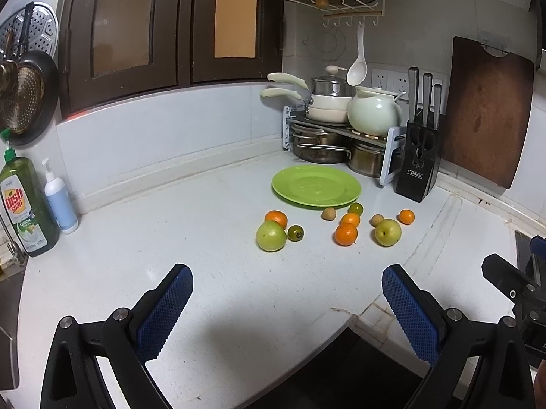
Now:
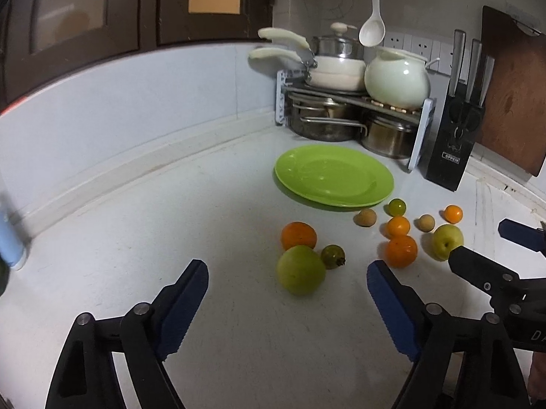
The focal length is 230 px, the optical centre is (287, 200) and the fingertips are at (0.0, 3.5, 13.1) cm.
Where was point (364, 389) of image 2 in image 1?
[297, 309]
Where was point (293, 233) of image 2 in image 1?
[272, 216]
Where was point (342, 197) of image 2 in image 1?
[317, 200]
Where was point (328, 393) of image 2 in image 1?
[273, 307]
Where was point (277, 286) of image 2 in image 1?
[257, 247]
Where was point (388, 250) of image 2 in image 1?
[336, 233]
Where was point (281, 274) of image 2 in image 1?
[258, 235]
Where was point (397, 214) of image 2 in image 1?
[353, 213]
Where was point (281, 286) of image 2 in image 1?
[257, 245]
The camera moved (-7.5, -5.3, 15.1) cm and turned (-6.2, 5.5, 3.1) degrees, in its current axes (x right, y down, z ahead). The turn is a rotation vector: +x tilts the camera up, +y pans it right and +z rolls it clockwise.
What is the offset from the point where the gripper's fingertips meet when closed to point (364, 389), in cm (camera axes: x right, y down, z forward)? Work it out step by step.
Same point in image 1: (297, 309)
Lens distortion: too large to triangulate
Estimated depth ~ 14.4 cm
Right of the camera ~ 6.8 cm
Down from the camera ~ 16.8 cm
From the fingertips = (right, down, depth) - fingertips = (6.8, 16.8, 14.4) - (0.0, 3.5, 13.1) = (6.8, 13.3, 1.3) cm
Between the fingers? no
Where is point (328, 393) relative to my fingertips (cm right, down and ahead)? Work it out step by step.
Same point in image 1: (273, 307)
Lens distortion: too large to triangulate
Estimated depth ~ 14.3 cm
Right of the camera ~ 3.5 cm
Down from the camera ~ 16.5 cm
From the fingertips = (right, down, depth) - fingertips = (3.5, 16.5, 14.3) - (0.0, 3.5, 13.1) = (3.5, 13.0, 1.2) cm
Between the fingers? no
